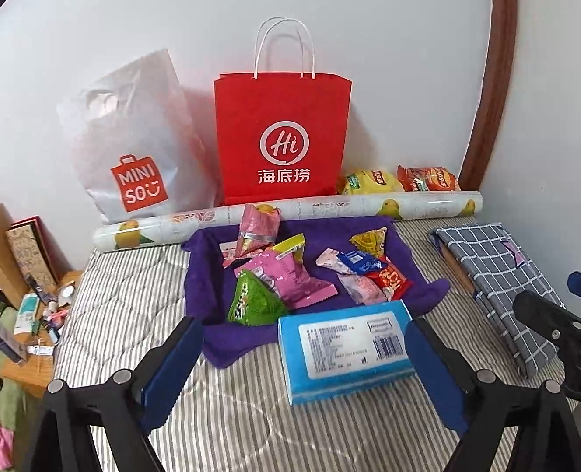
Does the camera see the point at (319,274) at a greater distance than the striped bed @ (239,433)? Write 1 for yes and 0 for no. 1
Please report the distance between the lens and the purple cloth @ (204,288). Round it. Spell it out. thirty-five centimetres
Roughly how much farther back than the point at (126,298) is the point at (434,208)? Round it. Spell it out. seventeen centimetres
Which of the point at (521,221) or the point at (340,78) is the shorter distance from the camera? the point at (340,78)
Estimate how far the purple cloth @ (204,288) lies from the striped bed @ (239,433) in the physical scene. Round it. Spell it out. nineteen centimetres
